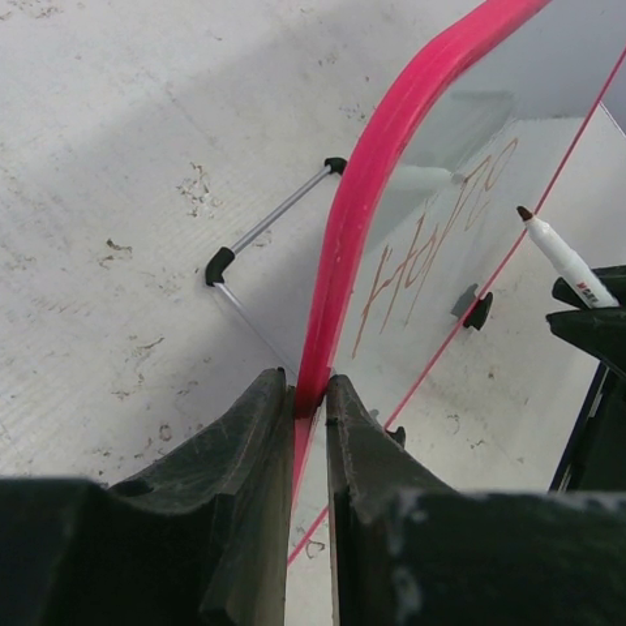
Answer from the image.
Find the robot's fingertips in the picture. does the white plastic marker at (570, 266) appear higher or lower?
Higher.
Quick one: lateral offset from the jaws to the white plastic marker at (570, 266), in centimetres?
Right by 10.0 cm.
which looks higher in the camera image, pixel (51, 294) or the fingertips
Pixel (51, 294).
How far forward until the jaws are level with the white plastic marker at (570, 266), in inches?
3.0 in.
